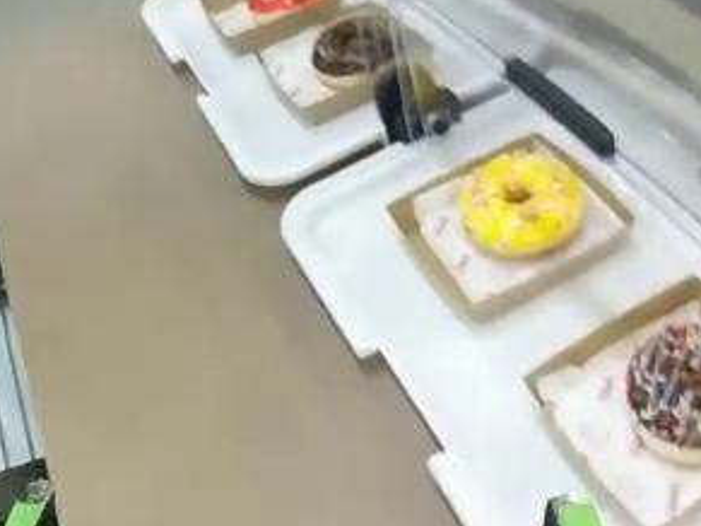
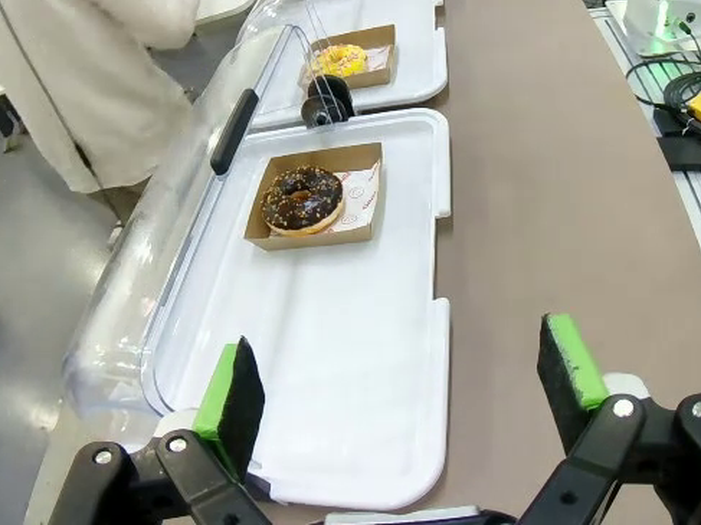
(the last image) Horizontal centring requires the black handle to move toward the right.
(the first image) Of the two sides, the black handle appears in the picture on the right.
